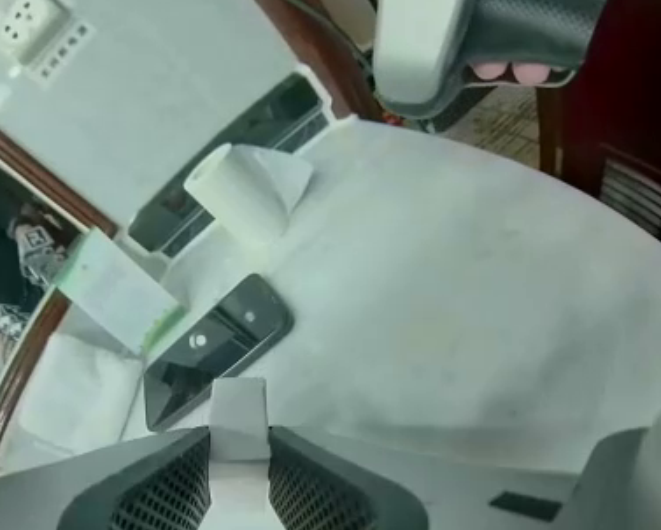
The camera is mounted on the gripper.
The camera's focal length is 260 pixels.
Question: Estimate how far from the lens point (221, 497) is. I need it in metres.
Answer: 0.088 metres.

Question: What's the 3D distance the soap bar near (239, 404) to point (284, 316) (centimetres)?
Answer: 9.8 centimetres

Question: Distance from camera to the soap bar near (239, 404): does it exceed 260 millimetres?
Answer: No.

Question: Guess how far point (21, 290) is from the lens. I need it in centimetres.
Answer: Around 17.6 centimetres.

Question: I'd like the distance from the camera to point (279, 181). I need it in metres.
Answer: I'd say 0.273 metres.

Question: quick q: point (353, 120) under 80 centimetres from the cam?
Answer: Yes.

